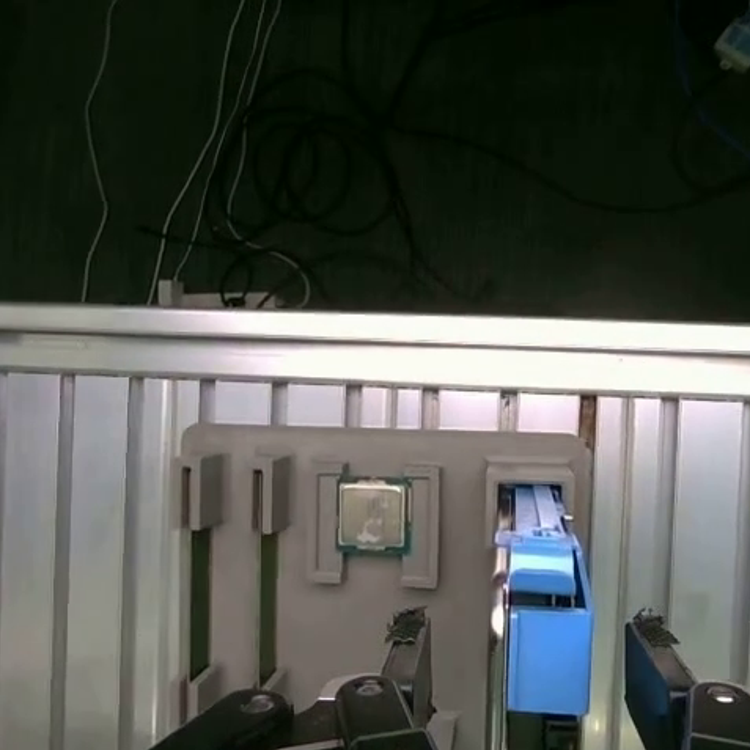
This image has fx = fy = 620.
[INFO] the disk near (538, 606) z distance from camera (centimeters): 16
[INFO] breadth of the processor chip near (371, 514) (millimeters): 34
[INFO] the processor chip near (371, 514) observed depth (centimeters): 30
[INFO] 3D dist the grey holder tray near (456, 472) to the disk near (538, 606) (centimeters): 15
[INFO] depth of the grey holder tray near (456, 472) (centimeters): 31
